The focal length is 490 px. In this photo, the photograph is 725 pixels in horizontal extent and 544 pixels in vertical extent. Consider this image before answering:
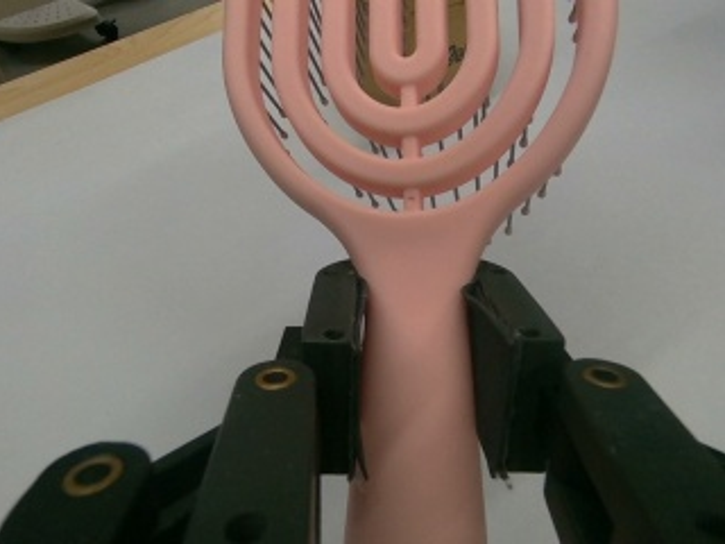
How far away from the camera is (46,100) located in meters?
0.367

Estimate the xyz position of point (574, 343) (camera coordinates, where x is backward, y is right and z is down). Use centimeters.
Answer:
(-19.1, 8.2, 2.8)

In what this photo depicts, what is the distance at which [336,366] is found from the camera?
0.069 meters

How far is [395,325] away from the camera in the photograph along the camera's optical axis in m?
0.083

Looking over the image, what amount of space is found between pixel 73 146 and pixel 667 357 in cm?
33.0

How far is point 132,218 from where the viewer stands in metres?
0.254

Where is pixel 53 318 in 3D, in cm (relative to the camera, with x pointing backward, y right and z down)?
(-22.0, -14.0, 2.1)

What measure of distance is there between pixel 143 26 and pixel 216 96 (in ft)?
5.455

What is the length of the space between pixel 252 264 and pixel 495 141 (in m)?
0.169

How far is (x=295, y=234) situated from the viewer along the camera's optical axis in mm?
238

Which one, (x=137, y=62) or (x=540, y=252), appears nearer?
(x=540, y=252)

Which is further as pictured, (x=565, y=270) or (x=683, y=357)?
(x=565, y=270)

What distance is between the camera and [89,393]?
19.6 cm

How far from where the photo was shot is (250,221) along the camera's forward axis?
246mm

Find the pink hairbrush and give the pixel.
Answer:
(411,171)

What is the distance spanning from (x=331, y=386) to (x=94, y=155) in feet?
0.928

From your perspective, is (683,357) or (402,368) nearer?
(402,368)

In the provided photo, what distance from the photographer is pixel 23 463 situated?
0.180 meters
